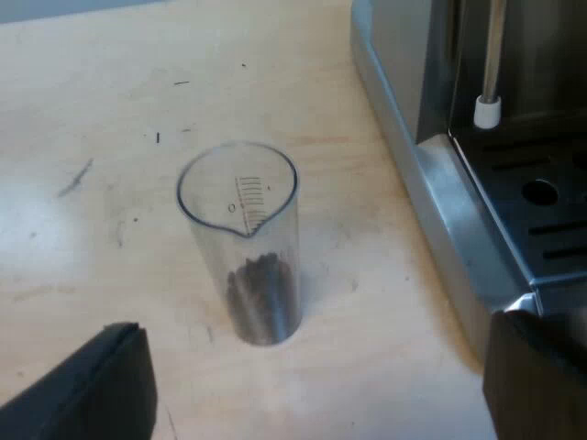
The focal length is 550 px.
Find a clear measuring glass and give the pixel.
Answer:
(244, 244)

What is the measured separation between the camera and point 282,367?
300 millimetres

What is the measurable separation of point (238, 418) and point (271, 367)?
0.104 feet

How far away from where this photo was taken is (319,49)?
48.6 cm

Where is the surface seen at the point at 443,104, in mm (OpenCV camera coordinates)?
(80, -73, 314)

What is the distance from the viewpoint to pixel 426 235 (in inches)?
12.81

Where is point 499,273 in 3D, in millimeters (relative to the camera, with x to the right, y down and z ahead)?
(95, 19, 267)

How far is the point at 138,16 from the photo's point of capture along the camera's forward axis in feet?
1.766

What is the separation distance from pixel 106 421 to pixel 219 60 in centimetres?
43.1

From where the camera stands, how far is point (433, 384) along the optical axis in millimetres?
289

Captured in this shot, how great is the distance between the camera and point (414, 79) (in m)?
0.318

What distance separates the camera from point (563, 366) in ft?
0.291

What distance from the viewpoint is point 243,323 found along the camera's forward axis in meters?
0.291

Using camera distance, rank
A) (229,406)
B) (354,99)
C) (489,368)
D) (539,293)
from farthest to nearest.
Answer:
(354,99) → (229,406) → (539,293) → (489,368)

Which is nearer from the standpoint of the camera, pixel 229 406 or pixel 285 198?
pixel 285 198

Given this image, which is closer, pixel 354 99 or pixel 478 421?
pixel 478 421

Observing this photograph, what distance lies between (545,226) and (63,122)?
360 millimetres

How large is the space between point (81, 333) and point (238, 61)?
271 mm
